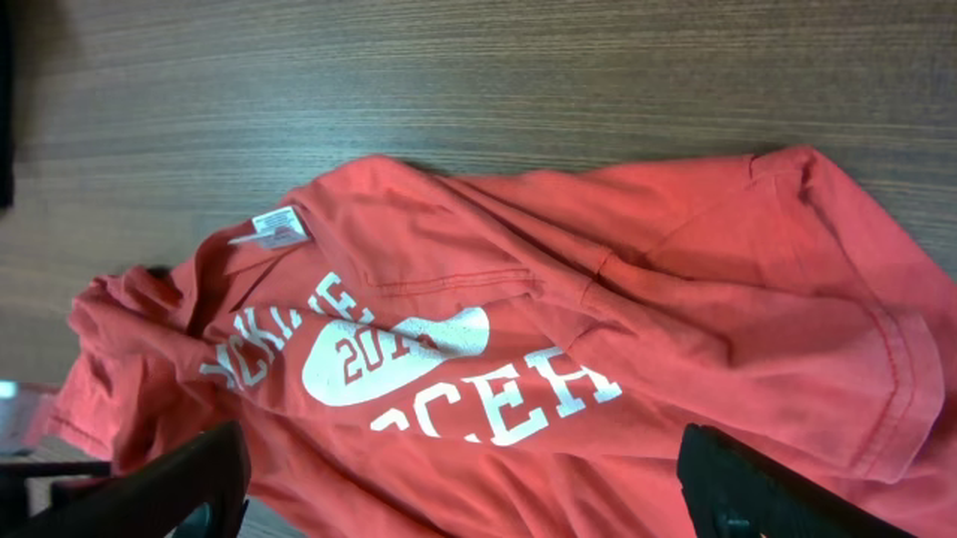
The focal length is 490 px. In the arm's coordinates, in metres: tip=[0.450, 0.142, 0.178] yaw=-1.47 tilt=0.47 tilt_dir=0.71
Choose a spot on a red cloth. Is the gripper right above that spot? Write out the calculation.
Red cloth: pixel (736, 296)
Spot straight below the gripper: (567, 313)
Offset right in the picture ≈ 0.084 m
Offset up in the picture ≈ 0.013 m
Picture right, in the arm's axes = (cos(yaw), sin(yaw)) = (cos(-1.47), sin(-1.47)) = (0.101, -0.995)
Picture up, in the arm's axes = (-sin(yaw), cos(yaw)) = (0.995, 0.101)
Move = offset right · picture right + offset up · picture up = 0.084 · (0.101, -0.995) + 0.013 · (0.995, 0.101) = (0.021, -0.082) m
New position = tip + move = (0.450, 0.142) + (0.021, -0.082) = (0.471, 0.060) m
Distance to move = √(0.021² + (-0.082)²) = 0.085 m
Lined up (within 0.02 m)? 0.085 ≥ 0.02, so no
